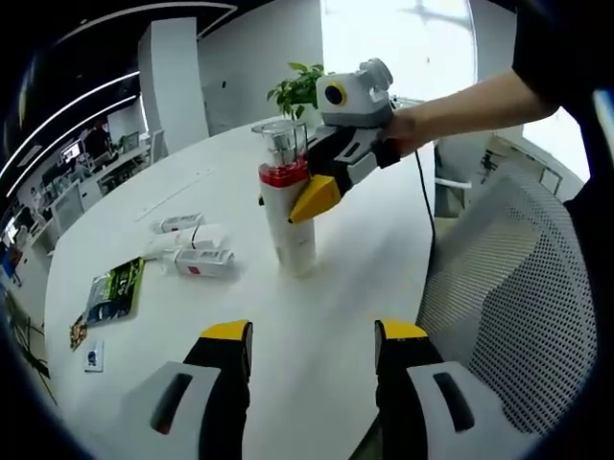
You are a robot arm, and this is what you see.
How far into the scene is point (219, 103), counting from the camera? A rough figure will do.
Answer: 274 cm
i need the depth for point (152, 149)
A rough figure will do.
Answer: 125 cm
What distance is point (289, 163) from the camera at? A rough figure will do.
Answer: 16 cm
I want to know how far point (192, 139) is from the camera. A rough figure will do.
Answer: 237 cm
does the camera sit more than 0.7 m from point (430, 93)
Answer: yes
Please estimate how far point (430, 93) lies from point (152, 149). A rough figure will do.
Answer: 277 cm
